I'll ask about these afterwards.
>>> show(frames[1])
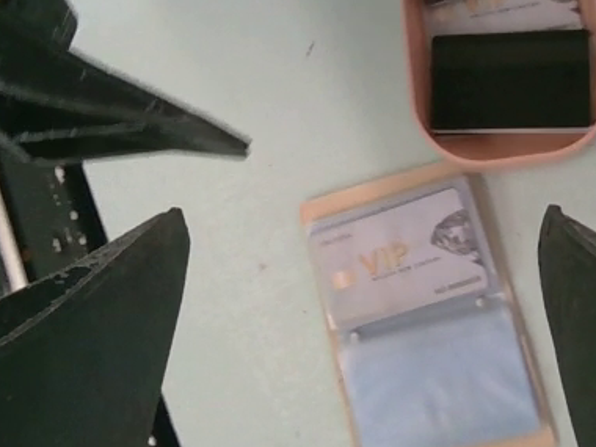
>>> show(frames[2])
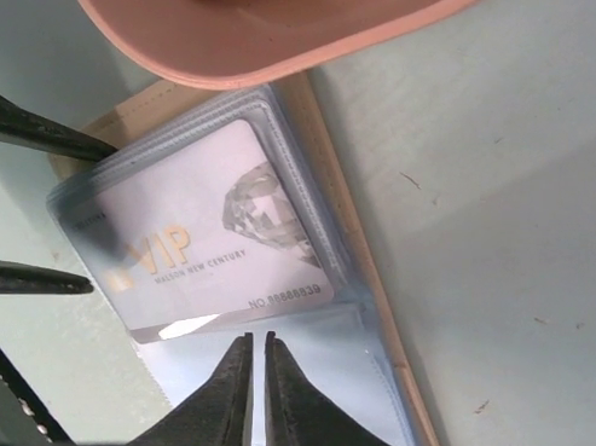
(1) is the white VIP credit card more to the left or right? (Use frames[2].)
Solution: left
